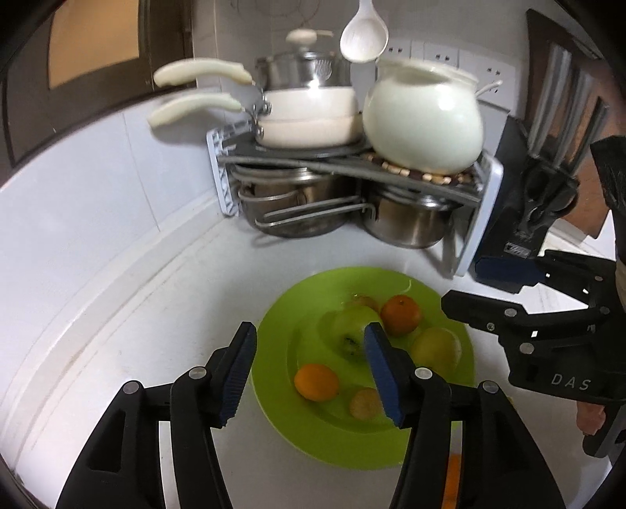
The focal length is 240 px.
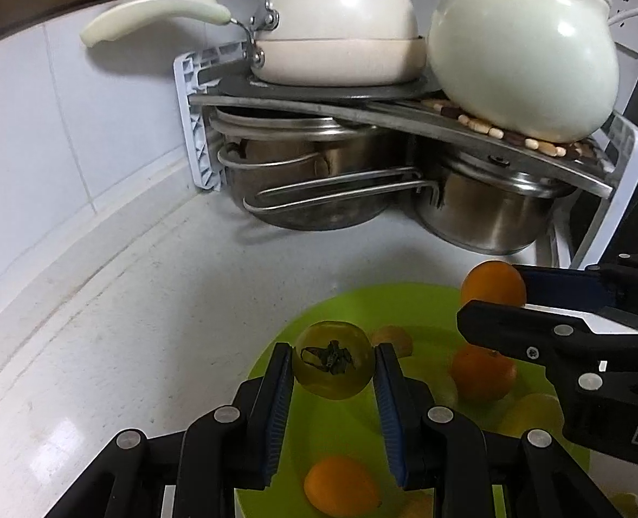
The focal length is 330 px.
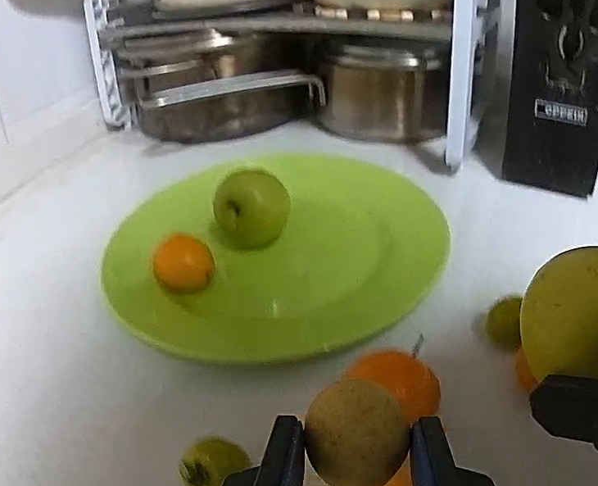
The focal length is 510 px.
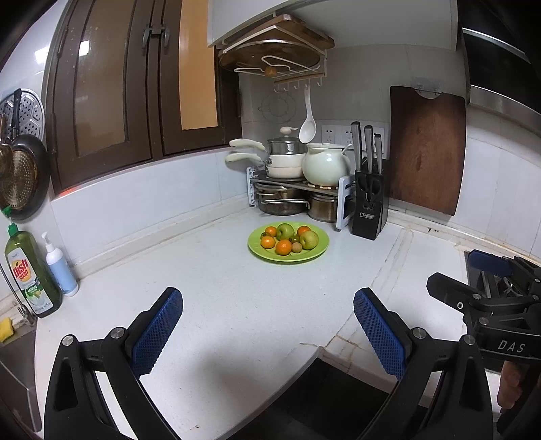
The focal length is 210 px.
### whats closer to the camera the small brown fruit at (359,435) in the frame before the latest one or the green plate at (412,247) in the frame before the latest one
the small brown fruit

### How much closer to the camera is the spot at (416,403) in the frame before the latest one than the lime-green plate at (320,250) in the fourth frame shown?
12.4 inches

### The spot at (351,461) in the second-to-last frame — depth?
4.2 inches

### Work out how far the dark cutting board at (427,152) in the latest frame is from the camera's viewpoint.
18.8 inches

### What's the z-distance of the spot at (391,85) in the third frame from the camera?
17.0 inches

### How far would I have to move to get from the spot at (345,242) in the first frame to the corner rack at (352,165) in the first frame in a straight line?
5.1 inches

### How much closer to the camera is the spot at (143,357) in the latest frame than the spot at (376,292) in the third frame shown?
8.3 inches

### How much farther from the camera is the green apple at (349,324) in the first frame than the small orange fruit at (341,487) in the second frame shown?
2.8 inches

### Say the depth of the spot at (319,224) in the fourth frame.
27.3 inches

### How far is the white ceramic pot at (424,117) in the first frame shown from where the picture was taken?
7.3 inches

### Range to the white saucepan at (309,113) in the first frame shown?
10.4 inches

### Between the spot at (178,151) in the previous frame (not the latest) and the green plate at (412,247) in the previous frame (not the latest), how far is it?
11.3 inches

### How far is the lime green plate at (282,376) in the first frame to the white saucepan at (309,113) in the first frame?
11.9 inches

